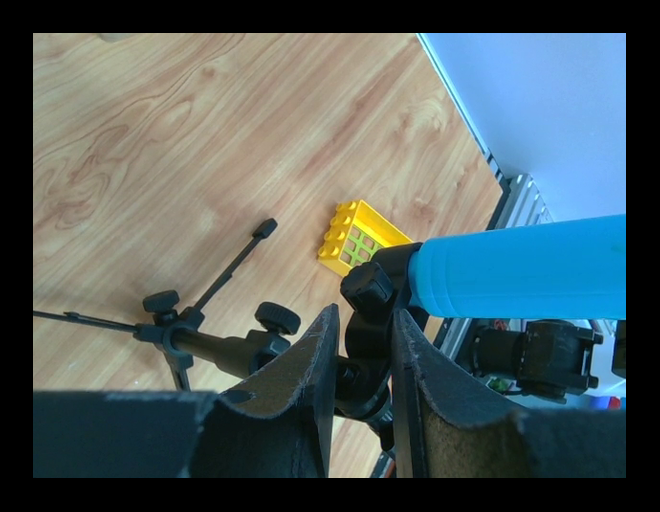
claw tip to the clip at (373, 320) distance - 5 millimetres
